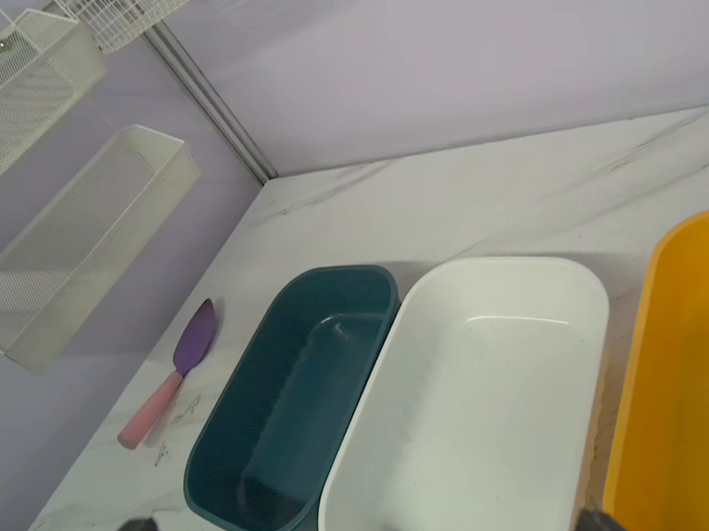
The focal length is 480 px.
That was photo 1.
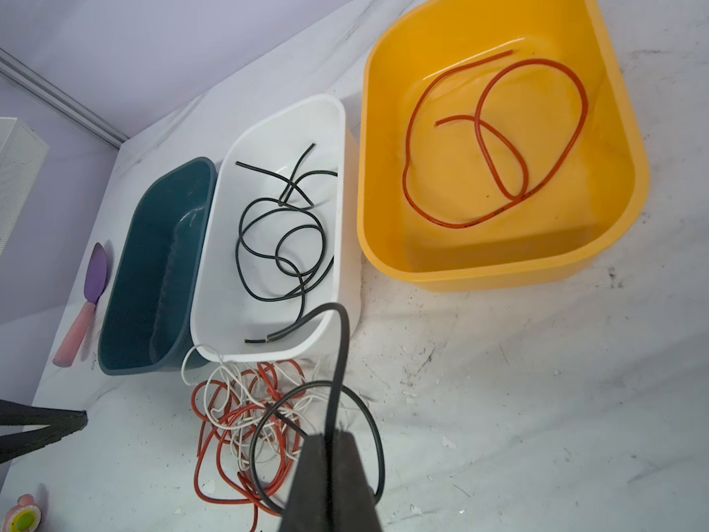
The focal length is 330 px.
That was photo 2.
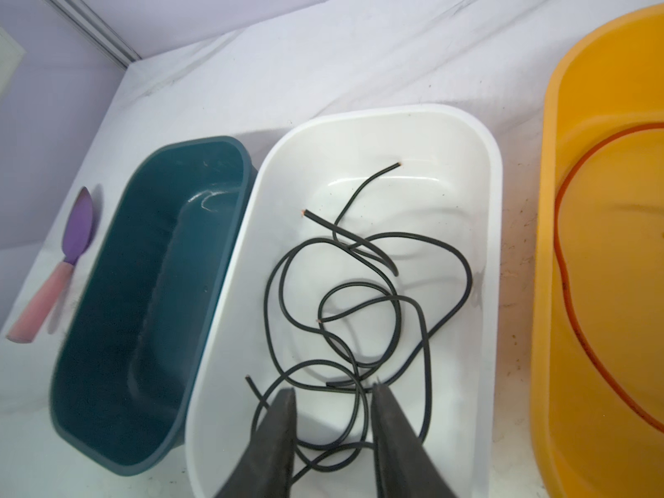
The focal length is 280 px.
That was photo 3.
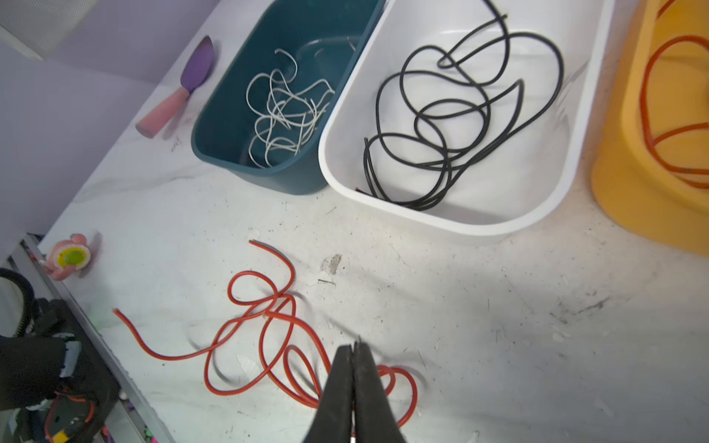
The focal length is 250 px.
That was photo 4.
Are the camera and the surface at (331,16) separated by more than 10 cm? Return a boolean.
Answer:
True
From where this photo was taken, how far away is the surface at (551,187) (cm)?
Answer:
13.6 cm
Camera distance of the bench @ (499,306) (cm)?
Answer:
17.5 cm
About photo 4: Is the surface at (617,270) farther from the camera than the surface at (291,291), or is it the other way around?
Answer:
The surface at (291,291)
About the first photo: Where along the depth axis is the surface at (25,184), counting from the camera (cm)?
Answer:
65.8 cm
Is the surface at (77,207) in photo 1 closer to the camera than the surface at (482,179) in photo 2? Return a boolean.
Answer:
False
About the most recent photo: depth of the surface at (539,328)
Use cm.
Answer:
16.3 cm
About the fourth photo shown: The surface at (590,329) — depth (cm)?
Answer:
15.5 cm
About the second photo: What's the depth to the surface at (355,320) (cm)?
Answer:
27.8 cm
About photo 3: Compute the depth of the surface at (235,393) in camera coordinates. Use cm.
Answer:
20.0 cm
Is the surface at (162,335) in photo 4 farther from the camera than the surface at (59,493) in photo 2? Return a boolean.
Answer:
False
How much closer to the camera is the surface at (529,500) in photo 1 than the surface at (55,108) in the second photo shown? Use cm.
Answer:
32.7 cm
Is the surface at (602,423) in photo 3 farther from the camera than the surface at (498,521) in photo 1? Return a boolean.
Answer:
False
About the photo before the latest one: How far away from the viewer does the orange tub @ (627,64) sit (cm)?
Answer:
15.7 cm
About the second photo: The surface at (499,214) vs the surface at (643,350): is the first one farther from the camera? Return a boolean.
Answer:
True
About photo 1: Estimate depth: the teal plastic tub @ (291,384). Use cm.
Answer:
51.9 cm
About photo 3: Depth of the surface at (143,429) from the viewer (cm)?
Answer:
23.2 cm
